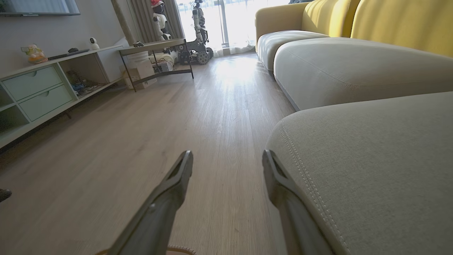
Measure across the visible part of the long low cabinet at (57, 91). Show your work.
Physical size ≈ 36.1 cm
Endpoints: (42, 63), (67, 108)
Size in pixels = sqrt((67 - 42)^2 + (108 - 63)^2) = 51 px
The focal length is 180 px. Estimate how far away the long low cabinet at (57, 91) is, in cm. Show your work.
Distance = focal length * physical size / size in pixels = 180 * 36.1 / 51 = 127.4 cm
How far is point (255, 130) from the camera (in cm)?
97.9
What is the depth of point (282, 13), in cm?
224.5
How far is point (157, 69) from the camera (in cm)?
237.6
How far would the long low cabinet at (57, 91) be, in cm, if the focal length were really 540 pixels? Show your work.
Distance = focal length * physical size / size in pixels = 540 * 36.1 / 51 = 382.2 cm
